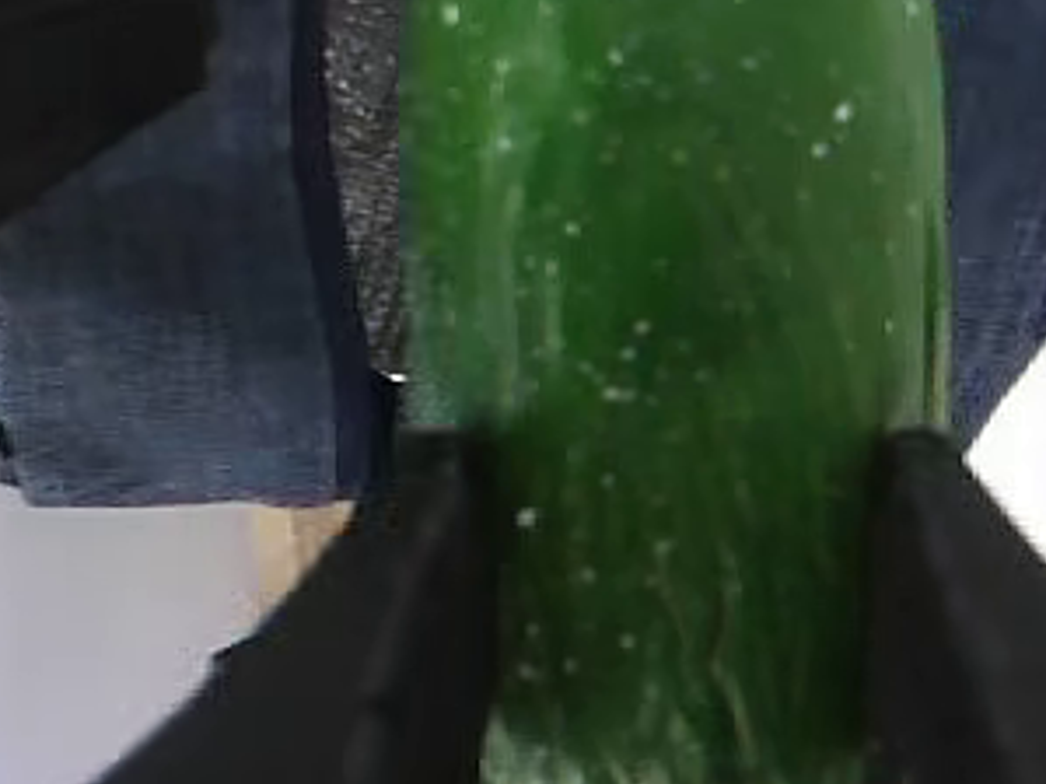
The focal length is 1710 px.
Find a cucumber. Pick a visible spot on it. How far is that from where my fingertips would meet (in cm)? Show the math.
Where the fingertips would meet: pixel (670, 551), depth ≈ 12.1 cm
Cucumber: pixel (662, 117), depth ≈ 10.9 cm
Forward = object depth - fingertip depth = 10.9 - 12.1 = -1.2 cm
Right of the fingertips ≈ 0.0 cm
Down from the fingertips ≈ -3.0 cm
Distance = √(forward² + right² + down²) = √((-1.2)² + 0.0² + (-3.0)²) = 3.2 cm
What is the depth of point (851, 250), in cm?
11.2
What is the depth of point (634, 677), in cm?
10.8
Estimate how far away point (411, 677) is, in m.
0.09
